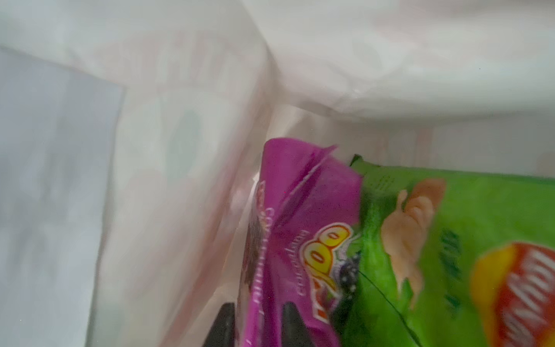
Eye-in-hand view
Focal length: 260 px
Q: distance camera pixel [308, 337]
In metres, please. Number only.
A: 0.076
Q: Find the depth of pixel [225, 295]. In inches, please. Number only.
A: 11.3
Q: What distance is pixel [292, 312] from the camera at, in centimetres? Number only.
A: 8.7
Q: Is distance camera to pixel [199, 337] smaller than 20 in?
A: Yes
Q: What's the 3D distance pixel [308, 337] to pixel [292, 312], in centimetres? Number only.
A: 1.1
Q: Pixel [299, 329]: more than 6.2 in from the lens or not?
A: No
